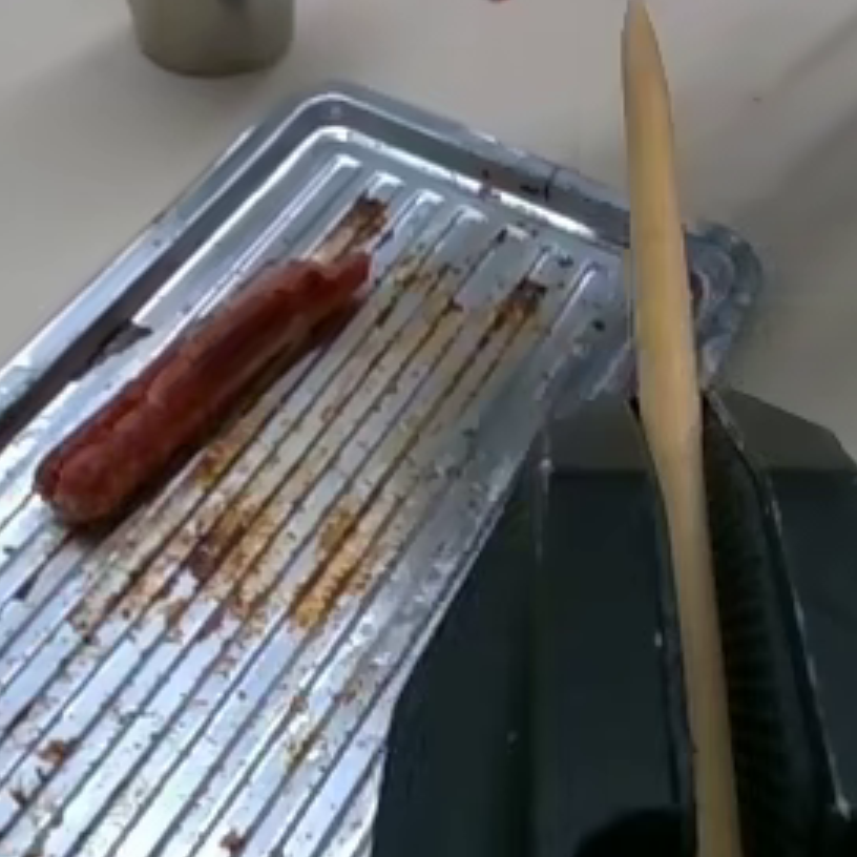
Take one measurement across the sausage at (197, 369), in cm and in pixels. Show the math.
Physical span: about 1.7 cm
Edge pixels: (176, 345), (228, 404)
Span in the image = sqrt((228 - 176)^2 + (404 - 345)^2) = 79 px
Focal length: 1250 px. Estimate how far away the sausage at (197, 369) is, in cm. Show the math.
Distance = focal length * physical span / span in the image = 1250 * 1.7 / 79 = 26.9 cm
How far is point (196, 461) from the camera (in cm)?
27.3
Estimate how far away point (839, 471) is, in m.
0.077
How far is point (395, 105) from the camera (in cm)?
35.0
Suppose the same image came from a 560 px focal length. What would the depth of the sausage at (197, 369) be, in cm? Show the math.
Distance = focal length * physical span / span in the image = 560 * 1.7 / 79 = 12.1 cm
